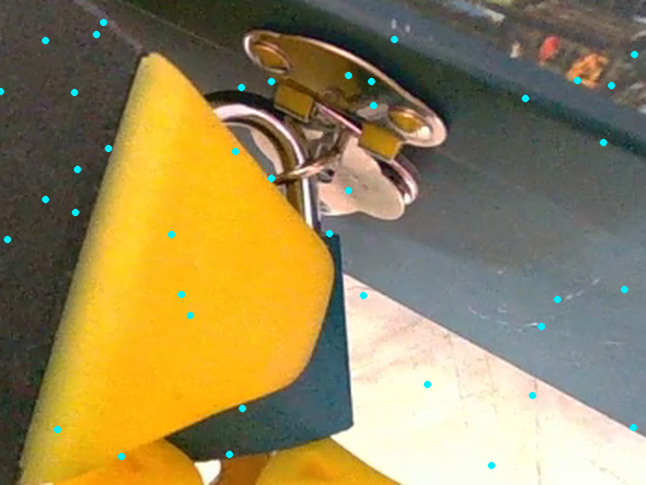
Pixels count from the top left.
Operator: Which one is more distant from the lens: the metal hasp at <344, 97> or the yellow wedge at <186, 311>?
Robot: The metal hasp is deeper.
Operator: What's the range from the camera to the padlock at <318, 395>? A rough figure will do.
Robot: Around 9 centimetres.
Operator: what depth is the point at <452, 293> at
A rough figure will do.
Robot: Estimated at 13 centimetres.
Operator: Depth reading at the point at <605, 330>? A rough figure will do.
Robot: The point at <605, 330> sits about 11 centimetres away.
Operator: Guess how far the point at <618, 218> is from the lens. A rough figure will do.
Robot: The point at <618, 218> sits about 9 centimetres away.
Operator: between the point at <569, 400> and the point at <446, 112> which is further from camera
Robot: Farther: the point at <569, 400>
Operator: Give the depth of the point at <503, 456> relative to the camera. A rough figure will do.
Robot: Depth: 17 centimetres.
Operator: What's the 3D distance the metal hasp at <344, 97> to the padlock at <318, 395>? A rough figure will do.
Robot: About 4 centimetres.
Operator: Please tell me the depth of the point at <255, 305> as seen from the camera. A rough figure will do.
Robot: I'd say 7 centimetres.
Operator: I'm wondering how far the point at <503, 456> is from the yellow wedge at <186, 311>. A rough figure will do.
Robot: It comes to 12 centimetres.
